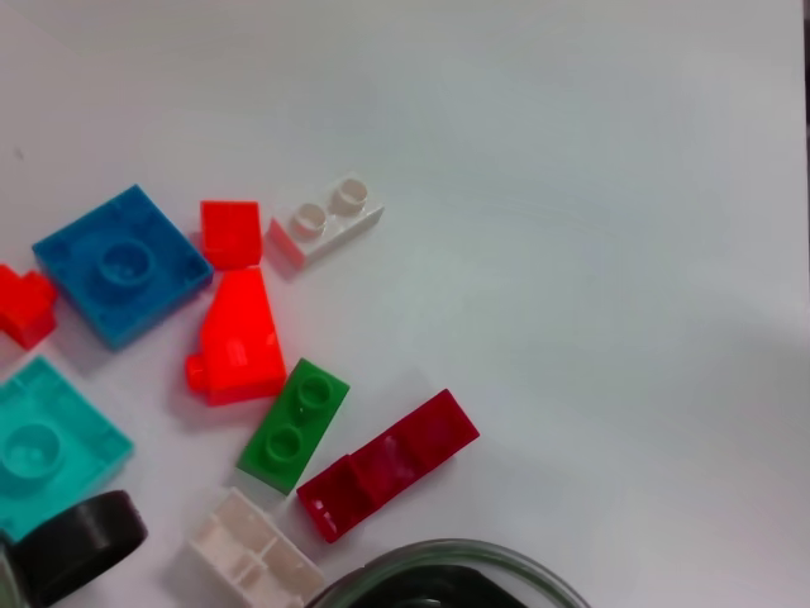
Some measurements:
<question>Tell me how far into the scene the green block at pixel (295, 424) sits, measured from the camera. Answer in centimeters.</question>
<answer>19.5</answer>
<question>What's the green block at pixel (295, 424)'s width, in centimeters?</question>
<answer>1.5</answer>
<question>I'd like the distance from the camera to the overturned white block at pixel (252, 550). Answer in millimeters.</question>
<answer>181</answer>
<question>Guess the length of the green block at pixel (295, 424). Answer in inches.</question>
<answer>1.2</answer>
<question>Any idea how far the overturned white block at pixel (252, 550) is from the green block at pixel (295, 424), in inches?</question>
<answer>1.2</answer>
